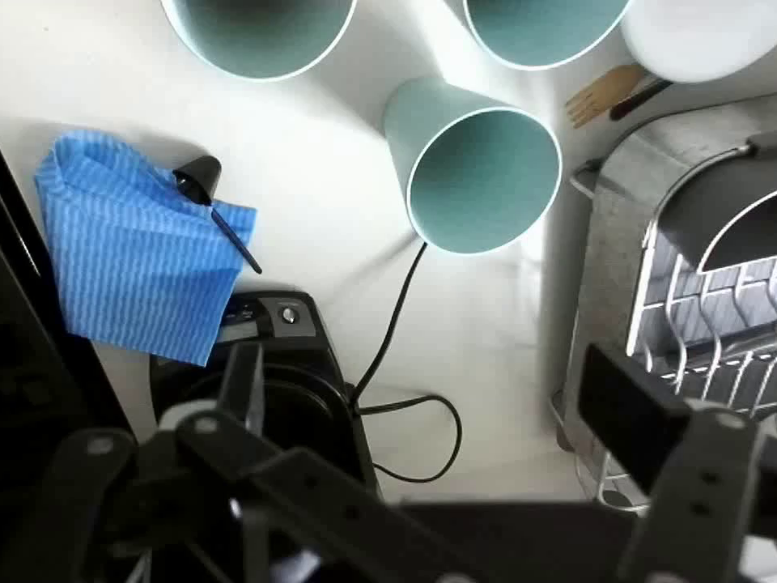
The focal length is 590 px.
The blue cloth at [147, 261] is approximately 15 cm in width.
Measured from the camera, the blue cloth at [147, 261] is 46 cm away.
